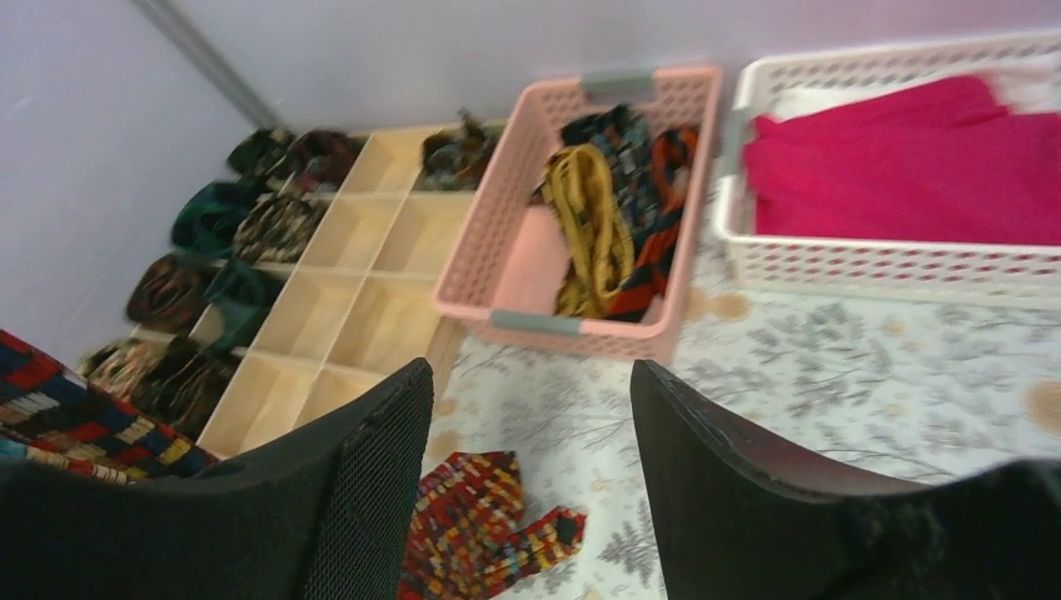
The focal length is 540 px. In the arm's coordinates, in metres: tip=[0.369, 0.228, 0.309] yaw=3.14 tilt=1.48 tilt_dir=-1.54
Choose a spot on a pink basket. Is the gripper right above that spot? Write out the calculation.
Pink basket: at (506, 268)
Spot straight below the gripper: (681, 555)
Error right in the image ~ -0.136 m
Error up in the image ~ 0.286 m
Image right, in the arm's axes = (cos(yaw), sin(yaw)) = (cos(3.14), sin(3.14)) = (-1.000, 0.002)
Image up, in the arm's axes = (-sin(yaw), cos(yaw)) = (-0.002, -1.000)
Move = error right * image right + error up * image up = -0.136 * (-1.000, 0.002) + 0.286 * (-0.002, -1.000) = (0.135, -0.286) m
New position = tip + move = (0.369, 0.228) + (0.135, -0.286) = (0.504, -0.058) m
Distance to move = sqrt(0.135**2 + (-0.286)**2) = 0.316 m
Lined up (within 0.02 m)? 0.316 >= 0.02, so no
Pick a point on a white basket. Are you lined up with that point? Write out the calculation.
White basket: at (970, 274)
Spot straight below the gripper: (681, 555)
Error right in the image ~ 0.227 m
Error up in the image ~ 0.155 m
Image right, in the arm's axes = (cos(yaw), sin(yaw)) = (cos(3.14), sin(3.14)) = (-1.000, 0.002)
Image up, in the arm's axes = (-sin(yaw), cos(yaw)) = (-0.002, -1.000)
Move = error right * image right + error up * image up = 0.227 * (-1.000, 0.002) + 0.155 * (-0.002, -1.000) = (-0.227, -0.155) m
New position = tip + move = (0.369, 0.228) + (-0.227, -0.155) = (0.142, 0.073) m
Distance to move = sqrt((-0.227)**2 + (-0.155)**2) = 0.275 m
Lined up (within 0.02 m)? 0.275 >= 0.02, so no
